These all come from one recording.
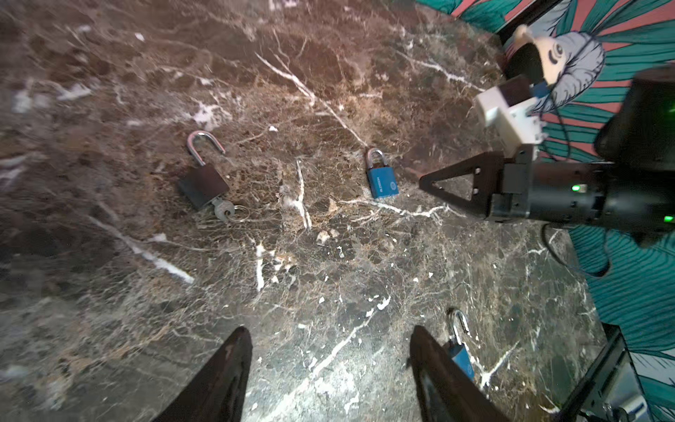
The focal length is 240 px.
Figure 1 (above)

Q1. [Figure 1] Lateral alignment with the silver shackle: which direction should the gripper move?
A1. Left.

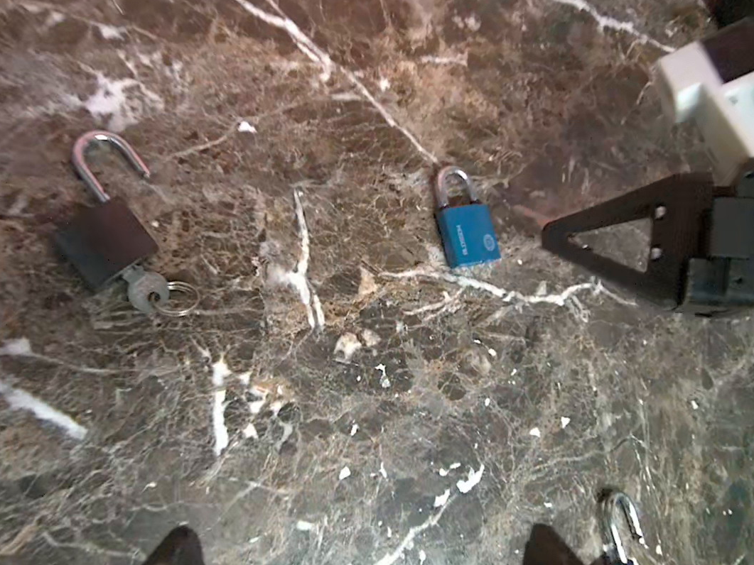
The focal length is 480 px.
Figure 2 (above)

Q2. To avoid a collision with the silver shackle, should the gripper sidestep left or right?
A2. Right.

